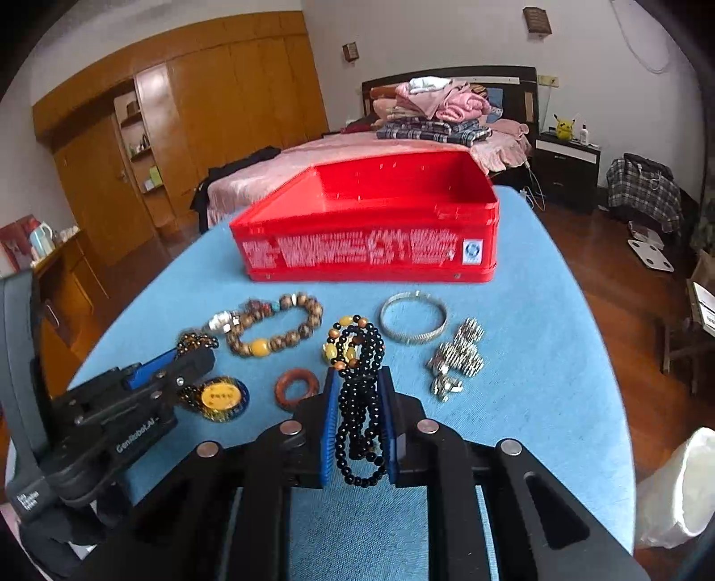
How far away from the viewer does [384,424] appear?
0.080 metres

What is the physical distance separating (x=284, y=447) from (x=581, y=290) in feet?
4.021

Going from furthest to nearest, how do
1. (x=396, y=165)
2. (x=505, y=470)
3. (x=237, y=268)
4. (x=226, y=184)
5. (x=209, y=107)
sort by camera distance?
1. (x=209, y=107)
2. (x=226, y=184)
3. (x=396, y=165)
4. (x=237, y=268)
5. (x=505, y=470)

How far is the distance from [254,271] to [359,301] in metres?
0.122

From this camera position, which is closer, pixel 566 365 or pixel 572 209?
pixel 566 365

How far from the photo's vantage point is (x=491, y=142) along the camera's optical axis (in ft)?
4.035

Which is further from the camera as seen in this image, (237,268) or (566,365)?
(237,268)

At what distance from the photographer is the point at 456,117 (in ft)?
3.367

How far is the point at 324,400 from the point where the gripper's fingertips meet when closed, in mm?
43

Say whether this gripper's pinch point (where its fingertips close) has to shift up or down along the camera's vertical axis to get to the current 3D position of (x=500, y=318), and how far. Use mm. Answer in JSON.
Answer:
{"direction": "up", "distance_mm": 27}

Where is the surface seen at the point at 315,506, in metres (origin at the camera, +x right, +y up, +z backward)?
(-0.021, -0.100, -0.108)

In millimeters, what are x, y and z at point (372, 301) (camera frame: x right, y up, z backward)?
(12, 2, -220)

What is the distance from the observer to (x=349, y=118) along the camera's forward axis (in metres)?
2.939

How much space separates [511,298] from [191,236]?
9.626 ft

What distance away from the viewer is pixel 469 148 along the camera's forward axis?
1102mm

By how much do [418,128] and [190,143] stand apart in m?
2.562

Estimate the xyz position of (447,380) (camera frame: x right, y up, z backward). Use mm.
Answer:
(52, -44, -149)

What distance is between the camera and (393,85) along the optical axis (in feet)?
7.144

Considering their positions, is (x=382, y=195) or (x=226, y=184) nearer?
(x=382, y=195)

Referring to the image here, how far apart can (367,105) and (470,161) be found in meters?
3.109

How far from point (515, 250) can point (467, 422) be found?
19.1 cm

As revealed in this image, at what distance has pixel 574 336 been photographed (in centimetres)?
14.9

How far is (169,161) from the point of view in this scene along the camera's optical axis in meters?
2.173

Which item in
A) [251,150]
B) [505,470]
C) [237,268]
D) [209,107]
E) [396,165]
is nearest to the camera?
[505,470]

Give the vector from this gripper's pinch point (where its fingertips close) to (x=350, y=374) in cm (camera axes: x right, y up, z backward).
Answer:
(-0.4, 0.6, 1.2)

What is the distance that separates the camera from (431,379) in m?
0.157

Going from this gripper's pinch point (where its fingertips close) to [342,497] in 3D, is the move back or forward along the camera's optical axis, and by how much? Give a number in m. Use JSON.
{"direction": "back", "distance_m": 0.018}
